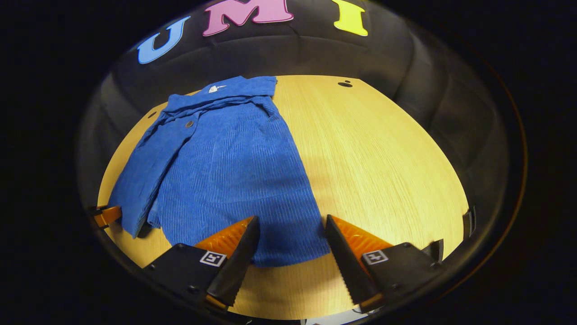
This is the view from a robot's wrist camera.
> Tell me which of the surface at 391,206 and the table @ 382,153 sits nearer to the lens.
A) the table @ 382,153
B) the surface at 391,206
B)
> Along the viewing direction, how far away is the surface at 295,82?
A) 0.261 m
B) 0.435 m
B)
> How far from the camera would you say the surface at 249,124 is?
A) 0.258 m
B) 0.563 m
A)
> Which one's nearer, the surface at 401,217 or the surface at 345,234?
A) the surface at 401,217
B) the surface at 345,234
B)
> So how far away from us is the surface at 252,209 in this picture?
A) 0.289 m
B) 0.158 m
B)
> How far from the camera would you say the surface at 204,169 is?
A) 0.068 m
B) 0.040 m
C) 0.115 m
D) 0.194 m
D)
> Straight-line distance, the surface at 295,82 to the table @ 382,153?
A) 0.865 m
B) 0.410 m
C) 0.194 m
B)
